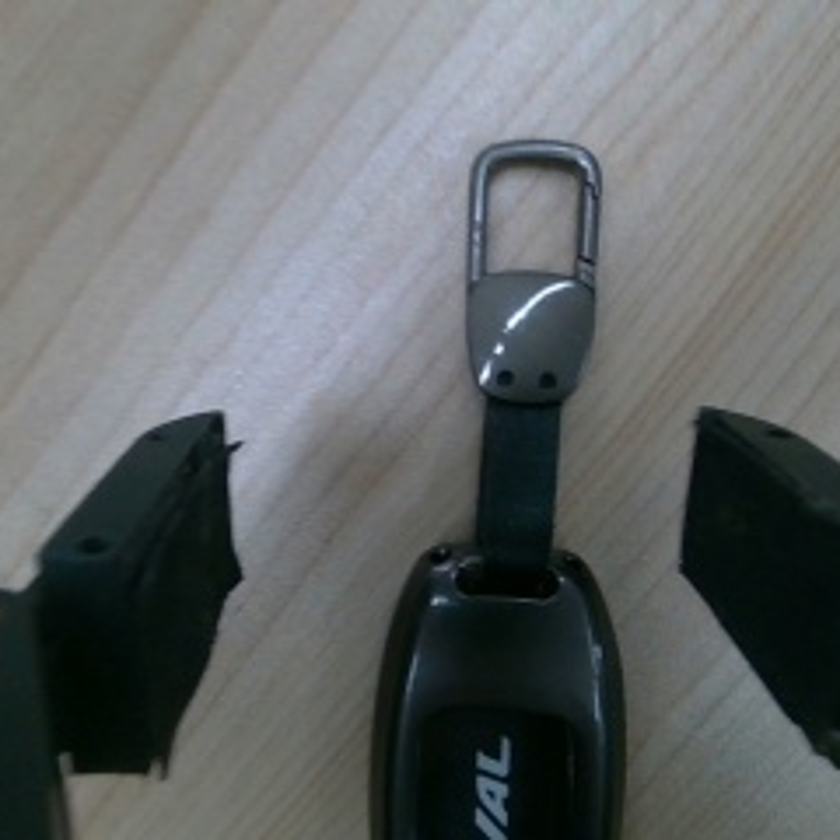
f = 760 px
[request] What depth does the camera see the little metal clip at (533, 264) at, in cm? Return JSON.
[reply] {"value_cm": 12.9}
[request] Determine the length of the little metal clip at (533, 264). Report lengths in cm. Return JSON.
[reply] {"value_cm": 4.2}
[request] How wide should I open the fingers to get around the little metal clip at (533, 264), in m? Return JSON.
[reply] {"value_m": 0.021}
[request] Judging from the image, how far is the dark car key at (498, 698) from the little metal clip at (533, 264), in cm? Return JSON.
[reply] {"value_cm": 7.2}
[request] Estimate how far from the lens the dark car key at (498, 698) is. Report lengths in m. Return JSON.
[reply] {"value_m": 0.120}
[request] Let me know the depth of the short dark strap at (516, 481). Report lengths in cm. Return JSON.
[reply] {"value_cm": 12.4}
